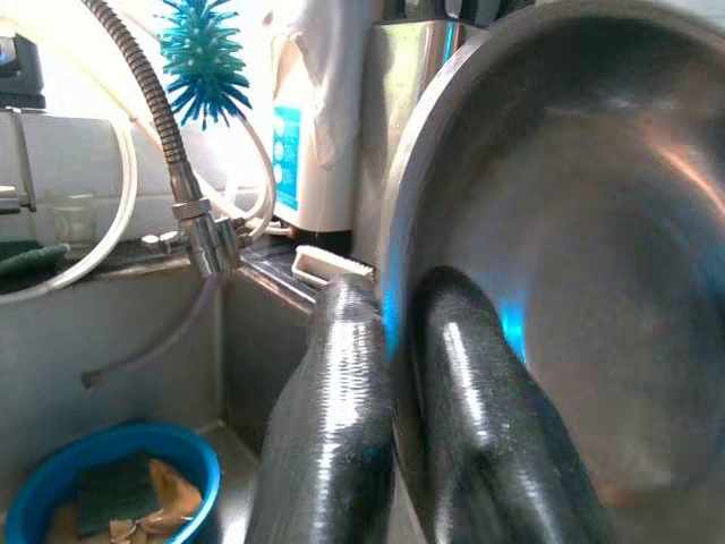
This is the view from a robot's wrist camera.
Query: What distance is pixel (510, 151) from the camera at in centimetres?
Result: 14
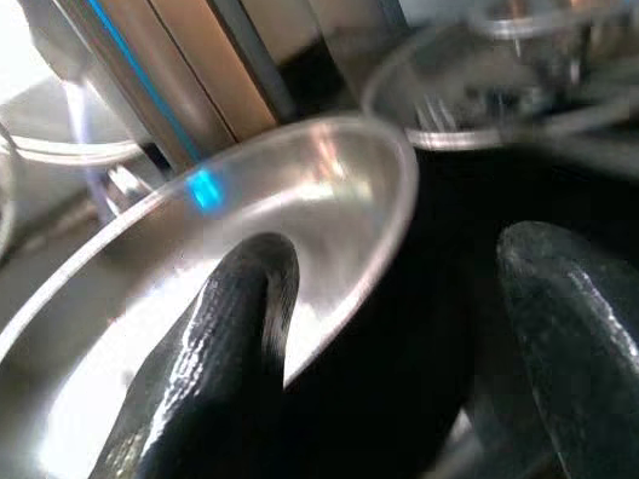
Query: What distance is pixel (530, 41) from the camera at in centimetres?
Result: 22
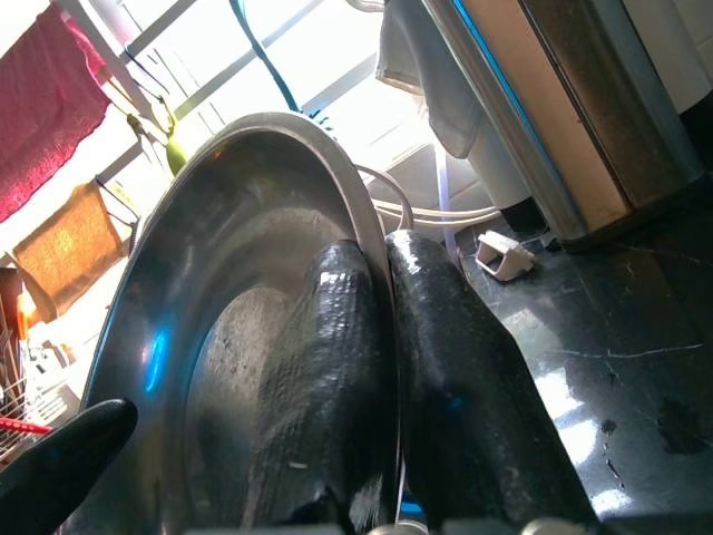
Query: What distance is pixel (160, 486) from the camera at in centimetres?
Result: 19
